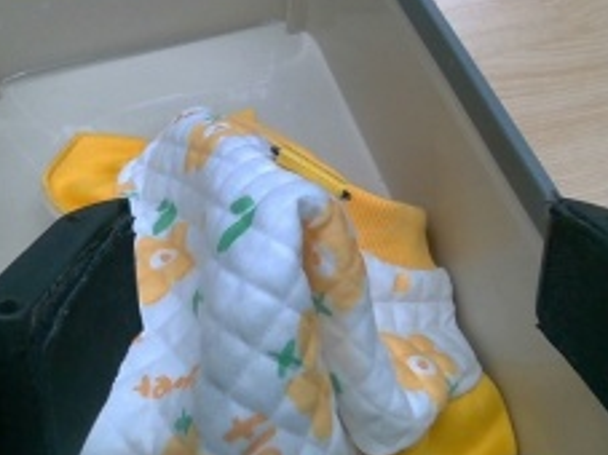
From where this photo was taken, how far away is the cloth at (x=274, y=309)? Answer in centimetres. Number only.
12.7
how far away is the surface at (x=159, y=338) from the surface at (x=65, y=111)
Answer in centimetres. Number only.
15.9
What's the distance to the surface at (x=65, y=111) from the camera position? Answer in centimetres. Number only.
27.3
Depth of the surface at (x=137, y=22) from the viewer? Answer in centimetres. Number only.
27.9
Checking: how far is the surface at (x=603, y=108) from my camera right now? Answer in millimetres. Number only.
293
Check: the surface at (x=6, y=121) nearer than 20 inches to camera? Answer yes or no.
Yes.
